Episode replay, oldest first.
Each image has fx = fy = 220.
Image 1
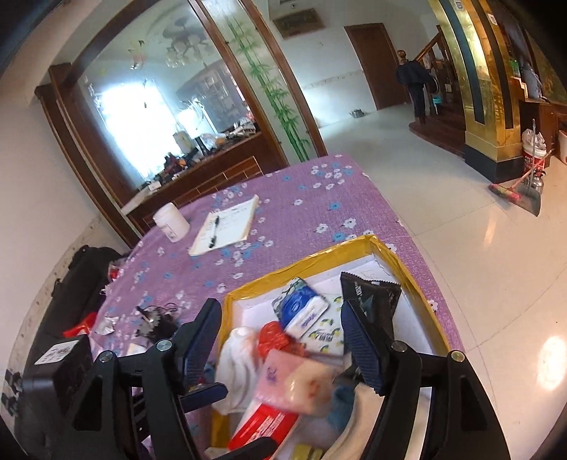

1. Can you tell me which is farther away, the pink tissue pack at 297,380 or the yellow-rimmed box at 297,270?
yellow-rimmed box
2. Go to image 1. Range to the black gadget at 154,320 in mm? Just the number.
317
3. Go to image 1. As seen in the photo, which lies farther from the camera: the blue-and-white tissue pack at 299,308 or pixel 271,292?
pixel 271,292
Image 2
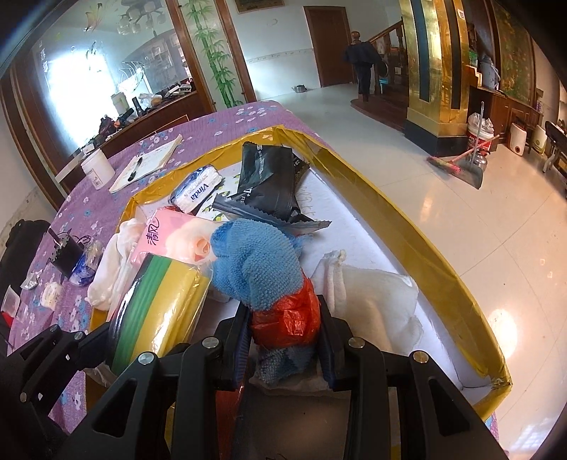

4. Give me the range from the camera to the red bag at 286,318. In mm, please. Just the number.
86
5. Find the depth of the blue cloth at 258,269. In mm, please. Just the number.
93
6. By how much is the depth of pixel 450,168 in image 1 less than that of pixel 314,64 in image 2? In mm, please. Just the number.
1904
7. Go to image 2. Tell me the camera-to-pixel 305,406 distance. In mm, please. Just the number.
93
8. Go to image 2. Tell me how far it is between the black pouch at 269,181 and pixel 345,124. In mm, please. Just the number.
2501
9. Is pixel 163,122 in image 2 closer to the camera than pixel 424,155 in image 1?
Yes.
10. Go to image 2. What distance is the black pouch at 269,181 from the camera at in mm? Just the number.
141
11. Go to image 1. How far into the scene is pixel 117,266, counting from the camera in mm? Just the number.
1165
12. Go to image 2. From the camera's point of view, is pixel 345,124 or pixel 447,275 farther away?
pixel 345,124
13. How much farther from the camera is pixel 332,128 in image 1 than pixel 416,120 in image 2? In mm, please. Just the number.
2153
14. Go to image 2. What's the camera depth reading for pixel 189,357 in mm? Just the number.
67
